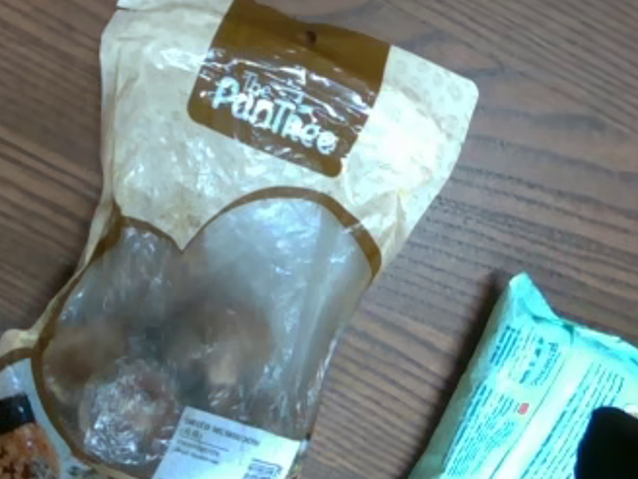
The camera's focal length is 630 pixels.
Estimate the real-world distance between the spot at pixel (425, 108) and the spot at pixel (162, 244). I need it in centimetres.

Estimated: 12.2 cm.

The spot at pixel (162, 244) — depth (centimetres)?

I'd say 23.4 cm.

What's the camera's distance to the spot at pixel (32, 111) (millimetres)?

255 mm from the camera.

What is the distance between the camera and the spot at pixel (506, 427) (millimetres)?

267 mm from the camera.

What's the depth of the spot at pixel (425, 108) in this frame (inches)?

About 10.5 in.

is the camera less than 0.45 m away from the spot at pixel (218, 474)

Yes

